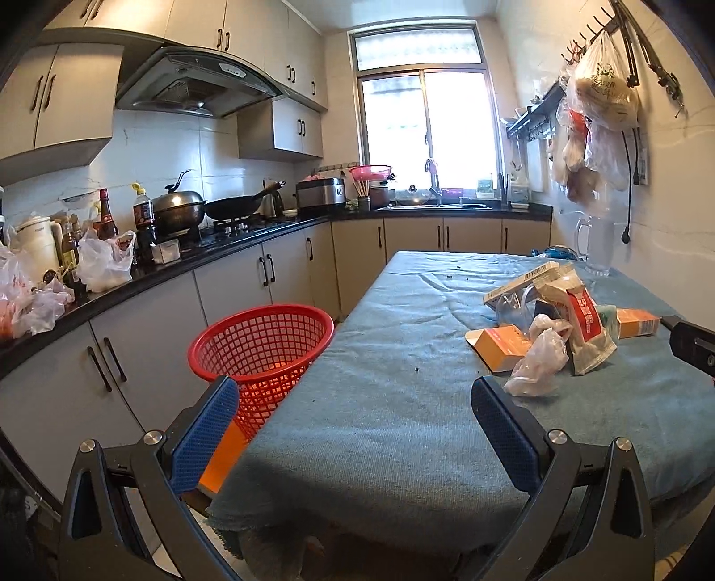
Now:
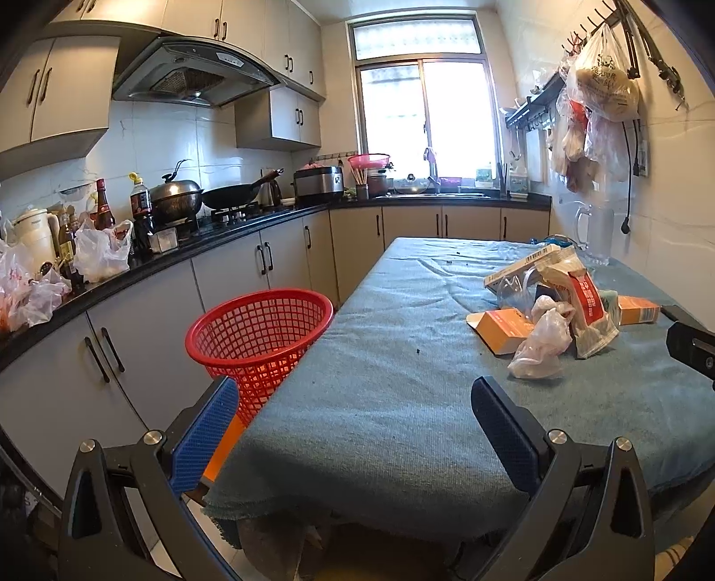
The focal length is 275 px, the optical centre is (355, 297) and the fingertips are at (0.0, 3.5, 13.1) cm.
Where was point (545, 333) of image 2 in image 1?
[542, 353]
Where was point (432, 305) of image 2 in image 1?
[432, 321]
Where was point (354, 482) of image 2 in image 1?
[352, 497]
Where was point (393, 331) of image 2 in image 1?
[392, 349]
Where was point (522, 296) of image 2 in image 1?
[520, 314]
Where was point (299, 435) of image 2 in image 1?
[299, 452]
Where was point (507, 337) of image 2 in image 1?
[505, 355]
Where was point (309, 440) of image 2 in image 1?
[309, 457]
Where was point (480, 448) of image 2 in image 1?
[474, 466]
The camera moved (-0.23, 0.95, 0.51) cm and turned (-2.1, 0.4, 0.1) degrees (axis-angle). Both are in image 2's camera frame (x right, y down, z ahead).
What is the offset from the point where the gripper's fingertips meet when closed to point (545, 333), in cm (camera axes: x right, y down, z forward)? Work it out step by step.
Same point in image 1: (542, 353)
Lens distortion: too large to triangulate
Depth by eye ≈ 18.6 cm
Right of the camera ≈ 15.8 cm
Down from the camera ≈ 3.0 cm
From the fingertips = (right, down, depth) - fingertips = (15.8, 3.0, 18.6) - (0.0, 3.5, 13.1) = (15.8, -0.5, 5.5) cm
Between the fingers? no
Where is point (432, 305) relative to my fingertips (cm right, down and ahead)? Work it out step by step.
Same point in image 1: (432, 321)
Lens distortion: small
Corrected for the turn = (432, 321) rotated by (2.1, -0.4, -0.1) degrees = (430, 311)
Shift in y = 311 - 305 = 6 px, too small to triangulate
Depth by eye ≈ 36.4 cm
Right of the camera ≈ 10.5 cm
Down from the camera ≈ 1.0 cm
From the fingertips = (right, down, depth) - fingertips = (10.5, 1.0, 36.4) - (0.0, 3.5, 13.1) = (10.5, -2.5, 23.3) cm
Between the fingers? no
